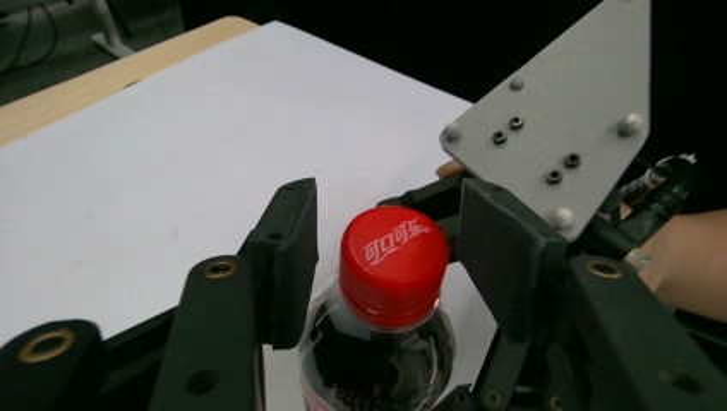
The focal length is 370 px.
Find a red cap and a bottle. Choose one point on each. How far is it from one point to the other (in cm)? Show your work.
Red cap: pixel (395, 249), depth ≈ 10.8 cm
Bottle: pixel (378, 341), depth ≈ 12.3 cm
Offset in the image plane ≈ 3.3 cm
Depth offset = 12.3 − 10.8 = 1.5 cm
Distance = √(offset in the image plane² + depth offset²) = √(3.3² + 1.5²) = 3.6 cm
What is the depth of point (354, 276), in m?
0.105
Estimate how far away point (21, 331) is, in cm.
26.6
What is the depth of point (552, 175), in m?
0.109
